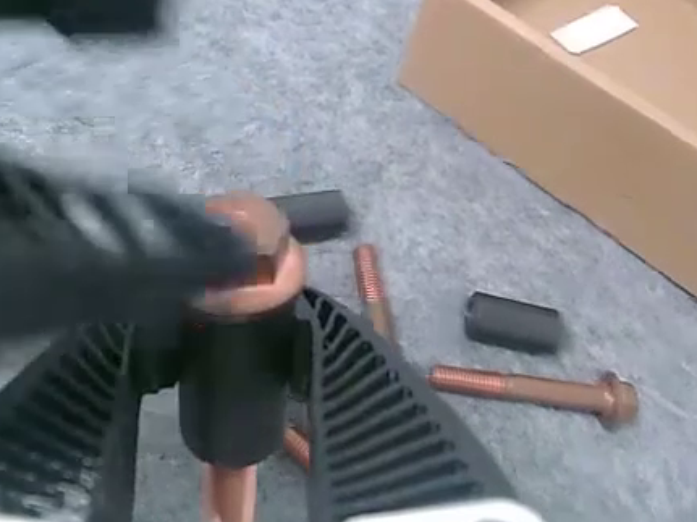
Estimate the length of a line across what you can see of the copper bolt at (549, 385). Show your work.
Actual size ≈ 6.0 cm
Opposite edges: (471, 368), (638, 406)
Size in pixels = √((638 - 471)² + (406 - 368)²) = 171 px
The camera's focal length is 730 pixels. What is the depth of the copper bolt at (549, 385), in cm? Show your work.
Depth = focal length · actual size / size in pixels = 730 · 6.0 / 171 = 25.6 cm
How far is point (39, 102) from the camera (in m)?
0.33
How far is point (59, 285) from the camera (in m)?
0.08
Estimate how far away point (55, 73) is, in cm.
34.1
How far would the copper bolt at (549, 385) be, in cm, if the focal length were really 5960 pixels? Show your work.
Depth = focal length · actual size / size in pixels = 5960 · 6.0 / 171 = 209.1 cm
